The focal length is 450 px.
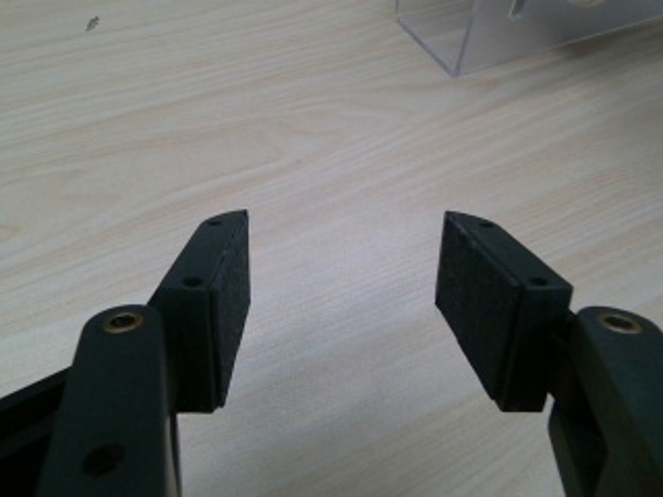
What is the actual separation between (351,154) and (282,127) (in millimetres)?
38

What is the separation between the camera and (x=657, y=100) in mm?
242

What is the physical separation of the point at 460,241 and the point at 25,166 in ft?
0.656

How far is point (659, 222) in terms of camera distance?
7.64 inches

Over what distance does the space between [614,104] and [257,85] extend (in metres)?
0.187

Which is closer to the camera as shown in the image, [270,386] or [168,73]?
[270,386]

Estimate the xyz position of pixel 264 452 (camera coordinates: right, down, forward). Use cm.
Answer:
(-2.1, 6.3, 13.7)

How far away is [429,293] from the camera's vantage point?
0.560ft

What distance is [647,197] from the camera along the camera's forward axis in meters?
0.202

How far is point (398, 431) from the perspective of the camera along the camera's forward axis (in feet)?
0.465

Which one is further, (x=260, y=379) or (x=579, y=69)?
(x=579, y=69)

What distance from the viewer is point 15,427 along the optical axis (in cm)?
6.4

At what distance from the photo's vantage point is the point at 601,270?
18.0 cm

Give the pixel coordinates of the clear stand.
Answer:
[500,25]

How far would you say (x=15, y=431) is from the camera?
0.208 ft

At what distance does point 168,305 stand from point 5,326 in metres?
0.122

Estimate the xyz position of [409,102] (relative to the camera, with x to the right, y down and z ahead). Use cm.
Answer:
(4.0, -7.6, 23.4)

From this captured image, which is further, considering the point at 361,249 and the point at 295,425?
the point at 361,249
